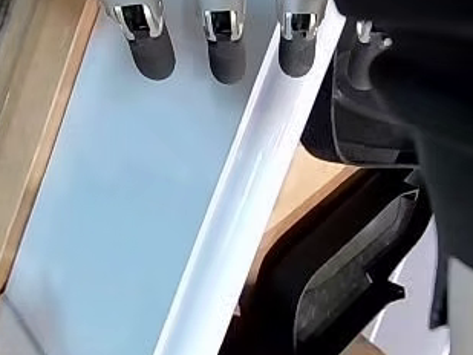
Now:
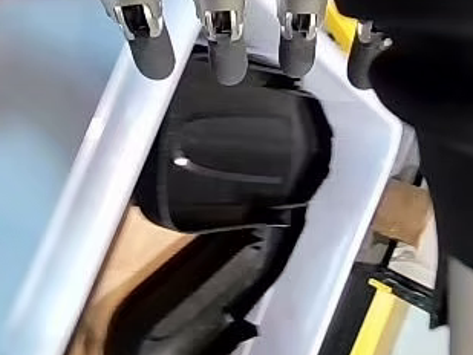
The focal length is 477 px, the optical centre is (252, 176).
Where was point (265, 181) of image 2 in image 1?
hidden
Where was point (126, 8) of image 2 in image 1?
on the gripper
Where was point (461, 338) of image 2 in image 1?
on the gripper
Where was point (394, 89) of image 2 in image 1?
on the gripper
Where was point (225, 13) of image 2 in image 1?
on the gripper
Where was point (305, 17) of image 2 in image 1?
on the gripper
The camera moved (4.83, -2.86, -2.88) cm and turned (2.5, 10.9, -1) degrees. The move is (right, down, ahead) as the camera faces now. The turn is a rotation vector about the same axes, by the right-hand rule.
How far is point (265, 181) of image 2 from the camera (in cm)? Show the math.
Match in image 1: hidden, so can't triangulate
Depth by eye ≈ 46.0 cm
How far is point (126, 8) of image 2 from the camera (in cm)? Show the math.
Match in image 1: it moves with the camera, so can't triangulate
Depth by eye ≈ 12.9 cm
